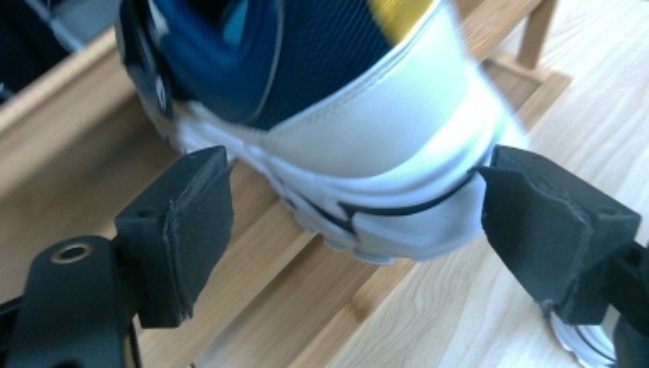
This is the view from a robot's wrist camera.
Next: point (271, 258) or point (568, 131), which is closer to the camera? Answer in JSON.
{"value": "point (271, 258)"}
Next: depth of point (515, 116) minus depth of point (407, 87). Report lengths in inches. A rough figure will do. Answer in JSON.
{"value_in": 10}
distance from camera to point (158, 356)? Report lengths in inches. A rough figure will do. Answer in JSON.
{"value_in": 5}
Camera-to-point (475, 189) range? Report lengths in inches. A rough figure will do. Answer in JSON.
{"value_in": 5}
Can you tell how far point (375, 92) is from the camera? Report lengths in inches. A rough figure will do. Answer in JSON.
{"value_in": 4}
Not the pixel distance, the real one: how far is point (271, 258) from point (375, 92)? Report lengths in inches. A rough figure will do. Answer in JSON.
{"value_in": 3}
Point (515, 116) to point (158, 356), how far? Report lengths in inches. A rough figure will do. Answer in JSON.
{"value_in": 14}
